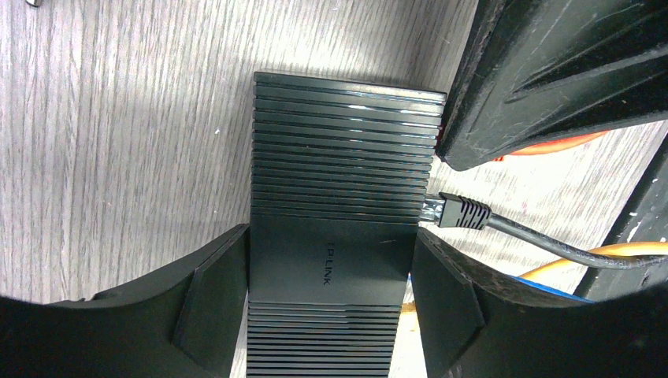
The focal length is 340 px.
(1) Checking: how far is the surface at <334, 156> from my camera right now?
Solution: The depth is 11.9 centimeters.
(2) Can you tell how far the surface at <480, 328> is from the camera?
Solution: Around 7.5 centimeters.
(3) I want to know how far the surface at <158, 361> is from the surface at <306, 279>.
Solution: Just about 7.0 centimeters.
